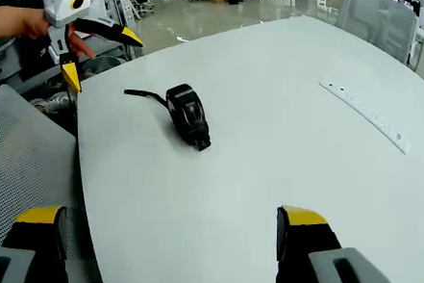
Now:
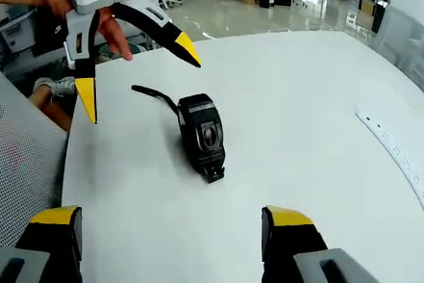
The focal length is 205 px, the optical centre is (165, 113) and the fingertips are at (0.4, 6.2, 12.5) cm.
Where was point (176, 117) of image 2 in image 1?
[166, 108]
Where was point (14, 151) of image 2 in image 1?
[36, 155]
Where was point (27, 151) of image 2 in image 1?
[46, 154]
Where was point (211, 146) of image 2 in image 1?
[196, 120]
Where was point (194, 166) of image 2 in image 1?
[186, 140]
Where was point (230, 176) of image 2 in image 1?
[216, 145]
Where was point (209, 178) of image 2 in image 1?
[199, 147]
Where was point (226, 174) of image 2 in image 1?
[212, 142]
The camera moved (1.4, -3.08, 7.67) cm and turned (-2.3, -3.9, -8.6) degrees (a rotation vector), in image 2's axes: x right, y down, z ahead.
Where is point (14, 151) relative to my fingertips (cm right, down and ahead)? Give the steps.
In image 1: (36, 155)
Lens distortion: too large to triangulate
Depth ≈ 24.2 cm
Right of the camera ≈ -22.6 cm
Down from the camera ≈ 5.7 cm
Offset = (right, down, depth) - fingertips = (-22.6, 5.7, 24.2) - (0.4, 6.2, 12.5) = (-23.0, -0.5, 11.7) cm
Between the fingers? no
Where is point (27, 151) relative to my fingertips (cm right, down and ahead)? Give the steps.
In image 1: (46, 154)
Lens distortion: too large to triangulate
Depth ≈ 26.6 cm
Right of the camera ≈ -21.8 cm
Down from the camera ≈ 6.0 cm
Offset = (right, down, depth) - fingertips = (-21.8, 6.0, 26.6) - (0.4, 6.2, 12.5) = (-22.2, -0.2, 14.1) cm
Between the fingers? no
